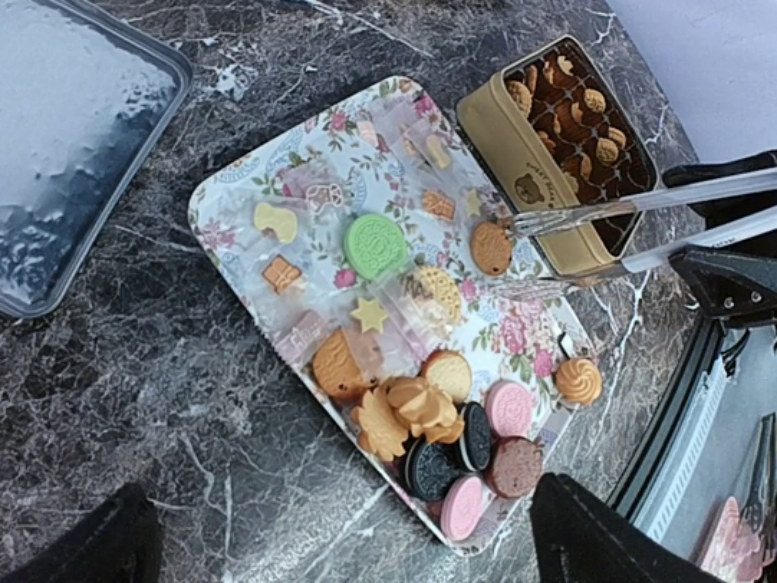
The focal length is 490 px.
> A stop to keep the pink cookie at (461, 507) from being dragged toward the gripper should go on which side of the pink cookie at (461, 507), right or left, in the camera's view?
left
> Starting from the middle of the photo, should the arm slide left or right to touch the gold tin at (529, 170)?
right
